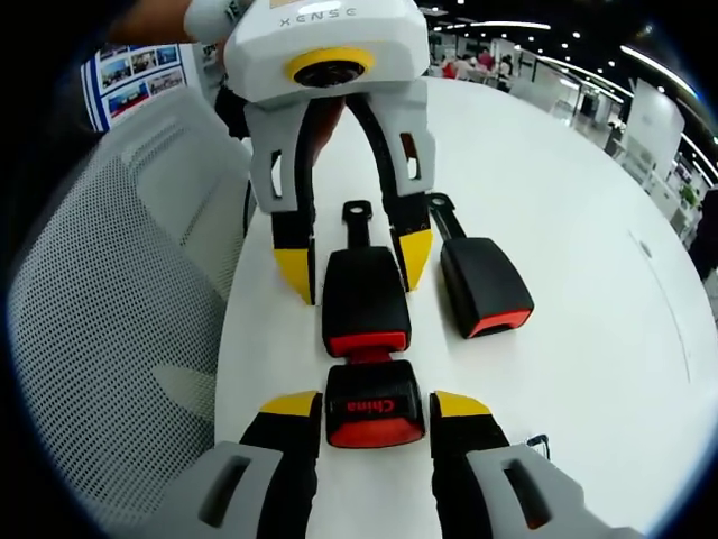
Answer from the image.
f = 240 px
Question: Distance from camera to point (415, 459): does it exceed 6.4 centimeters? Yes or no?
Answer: yes

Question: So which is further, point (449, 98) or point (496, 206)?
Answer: point (449, 98)

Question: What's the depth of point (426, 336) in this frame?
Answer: 16.8 centimeters

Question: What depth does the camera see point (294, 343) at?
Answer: 16.8 centimeters

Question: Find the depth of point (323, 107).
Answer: 11.4 centimeters

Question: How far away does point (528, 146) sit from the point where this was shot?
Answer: 38.3 centimeters

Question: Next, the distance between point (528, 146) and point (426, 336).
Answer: 51.4 centimeters

